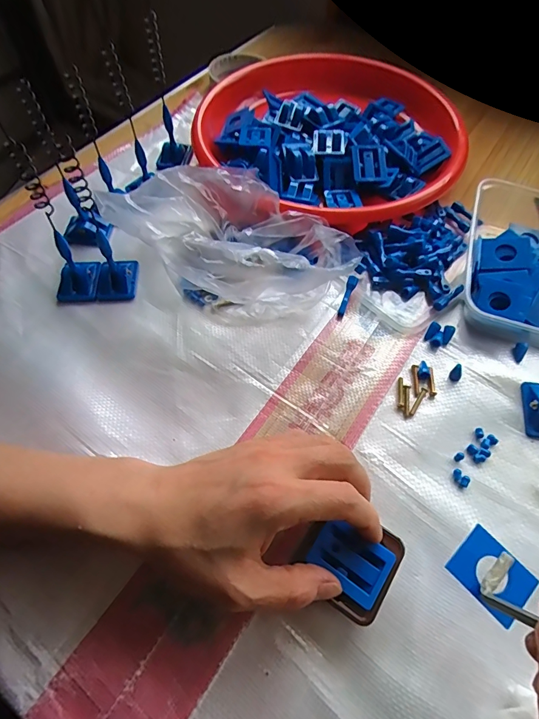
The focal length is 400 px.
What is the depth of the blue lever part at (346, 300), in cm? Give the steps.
Opposite edges: (355, 275), (337, 319)
Physical size ≈ 4.3 cm
Apparent size = √((355 − 337)² + (319 − 275)²) = 48 px
Depth = focal length × physical size ÷ apparent size = 400 × 4.3 ÷ 48 = 35.8 cm
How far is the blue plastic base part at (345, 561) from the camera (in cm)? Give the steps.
Opposite edges: (312, 542), (385, 584)
Physical size ≈ 5.0 cm
Apparent size = √((385 − 312)² + (584 − 542)²) = 84 px
Depth = focal length × physical size ÷ apparent size = 400 × 5.0 ÷ 84 = 23.8 cm
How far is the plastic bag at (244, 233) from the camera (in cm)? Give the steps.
Opposite edges: (96, 192), (287, 315)
Physical size ≈ 20.2 cm
Apparent size = √((287 − 96)² + (315 − 192)²) = 227 px
Depth = focal length × physical size ÷ apparent size = 400 × 20.2 ÷ 227 = 35.6 cm
